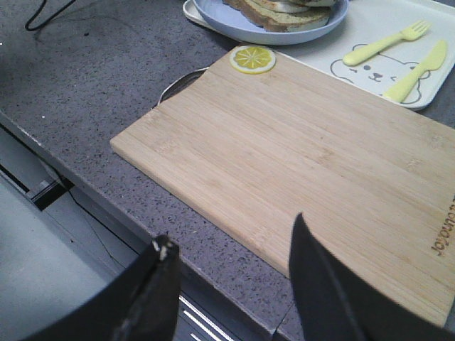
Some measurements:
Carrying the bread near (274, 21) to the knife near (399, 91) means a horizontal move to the right in the frame.
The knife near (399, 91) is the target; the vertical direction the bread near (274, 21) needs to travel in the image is down.
